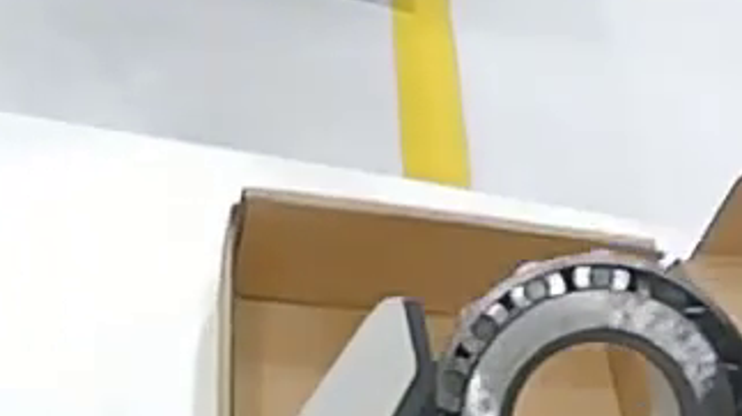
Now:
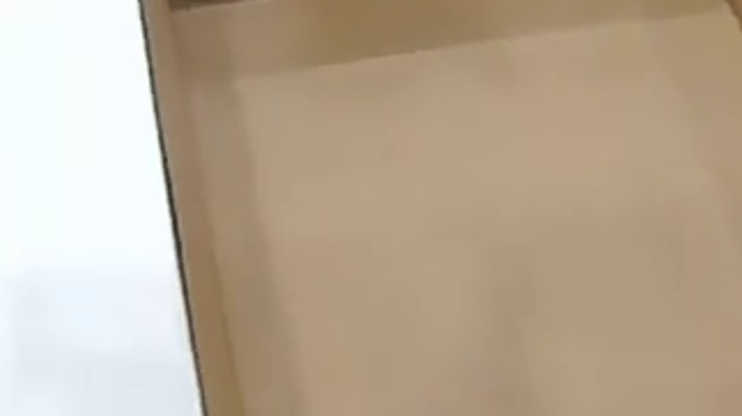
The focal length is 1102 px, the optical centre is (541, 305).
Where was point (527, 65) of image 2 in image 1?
hidden
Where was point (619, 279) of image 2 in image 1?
out of view
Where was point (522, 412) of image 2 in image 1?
out of view
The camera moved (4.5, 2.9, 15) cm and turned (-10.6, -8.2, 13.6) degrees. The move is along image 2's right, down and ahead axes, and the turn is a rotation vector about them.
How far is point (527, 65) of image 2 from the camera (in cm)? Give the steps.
In image 1: hidden, so can't triangulate
Depth by eye ≈ 37.8 cm
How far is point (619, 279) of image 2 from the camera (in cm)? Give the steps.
In image 1: out of view, so can't triangulate
Depth by eye ≈ 33.9 cm
